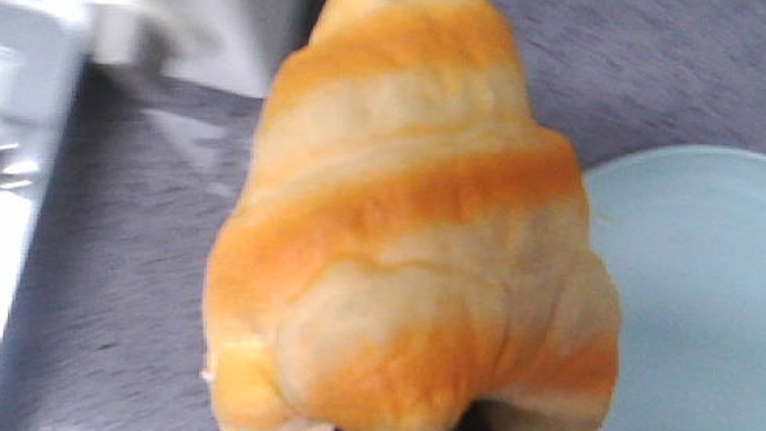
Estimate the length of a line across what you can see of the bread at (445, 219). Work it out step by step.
Real span ~ 5.7 cm
Endpoints: (221, 229), (587, 214)
Apparent span = sqrt((587 - 221)**2 + (229 - 214)**2) = 366 px
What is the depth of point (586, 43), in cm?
32.3
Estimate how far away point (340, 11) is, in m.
0.122
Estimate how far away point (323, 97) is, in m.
0.113
